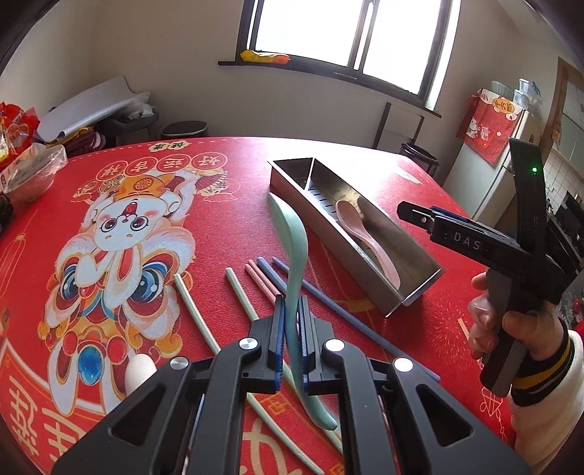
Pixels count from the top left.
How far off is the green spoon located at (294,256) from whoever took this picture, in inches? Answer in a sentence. The green spoon located at (294,256) appears at a camera distance of 4.8 in.
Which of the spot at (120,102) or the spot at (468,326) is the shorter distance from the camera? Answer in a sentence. Between the spot at (120,102) and the spot at (468,326), the one that comes first in depth is the spot at (468,326).
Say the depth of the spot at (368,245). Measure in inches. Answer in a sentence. The spot at (368,245) appears at a camera distance of 10.9 in.
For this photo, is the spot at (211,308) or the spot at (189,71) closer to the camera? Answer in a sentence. Of the spot at (211,308) and the spot at (189,71), the lower depth value goes to the spot at (211,308).
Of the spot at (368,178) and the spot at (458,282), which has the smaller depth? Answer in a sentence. The spot at (368,178) and the spot at (458,282) differ in depth, and the closer of them is the spot at (458,282).
